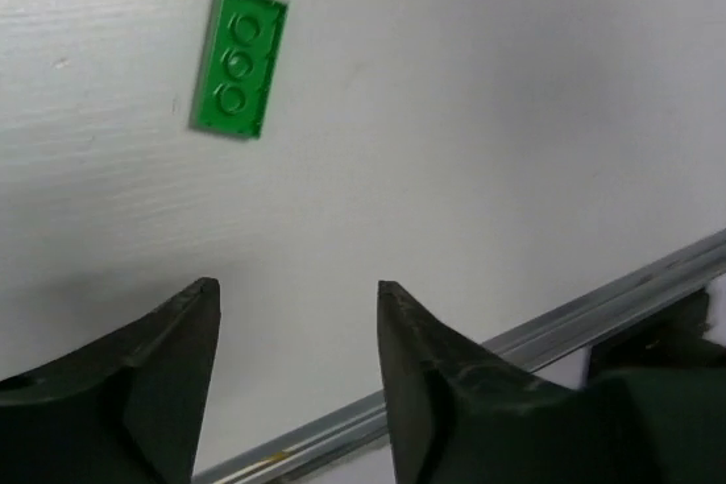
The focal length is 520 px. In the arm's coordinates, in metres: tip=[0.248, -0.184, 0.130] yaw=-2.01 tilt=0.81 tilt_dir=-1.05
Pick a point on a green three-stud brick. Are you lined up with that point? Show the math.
Green three-stud brick: at (247, 27)
Spot straight below the gripper: (173, 211)
Offset right in the picture ≈ 0.040 m
Offset up in the picture ≈ 0.088 m
Picture right, in the arm's axes = (cos(yaw), sin(yaw)) = (cos(-2.01), sin(-2.01)) = (-0.425, -0.905)
Picture up, in the arm's axes = (-sin(yaw), cos(yaw)) = (0.905, -0.425)
Move = offset right × picture right + offset up × picture up = 0.040 × (-0.425, -0.905) + 0.088 × (0.905, -0.425) = (0.063, -0.074) m
New position = tip + move = (0.248, -0.184) + (0.063, -0.074) = (0.311, -0.258) m
Distance to move = √(0.063² + (-0.074)²) = 0.097 m
Lined up (within 0.02 m)? 0.097 ≥ 0.02, so no
